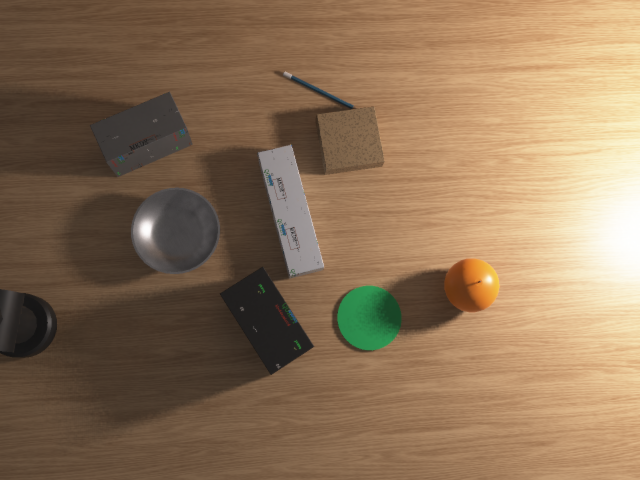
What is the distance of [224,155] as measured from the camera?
3.587 ft

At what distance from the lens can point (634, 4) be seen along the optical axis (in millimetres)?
1187

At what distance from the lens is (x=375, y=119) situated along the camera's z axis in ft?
3.57

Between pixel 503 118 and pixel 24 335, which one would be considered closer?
pixel 24 335

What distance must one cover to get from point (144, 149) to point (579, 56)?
0.70m

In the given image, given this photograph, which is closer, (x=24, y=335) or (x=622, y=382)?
(x=24, y=335)

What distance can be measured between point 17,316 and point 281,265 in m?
0.37

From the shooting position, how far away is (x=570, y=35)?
1.17 m

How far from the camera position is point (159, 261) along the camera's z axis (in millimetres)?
1042

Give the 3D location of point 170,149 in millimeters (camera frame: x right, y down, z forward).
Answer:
(-221, -134, 1067)

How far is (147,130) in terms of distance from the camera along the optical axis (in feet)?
3.32

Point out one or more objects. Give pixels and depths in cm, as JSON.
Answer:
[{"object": "coaster", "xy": [369, 317], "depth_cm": 106.0}]

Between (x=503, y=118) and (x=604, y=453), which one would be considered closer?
(x=604, y=453)

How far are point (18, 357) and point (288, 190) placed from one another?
440 millimetres

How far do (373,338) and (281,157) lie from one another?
29.7 centimetres

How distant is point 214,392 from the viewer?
1029mm

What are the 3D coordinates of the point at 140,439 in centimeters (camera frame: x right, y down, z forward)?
(-25.1, 27.9, 101.1)

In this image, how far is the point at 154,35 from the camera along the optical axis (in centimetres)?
112.0
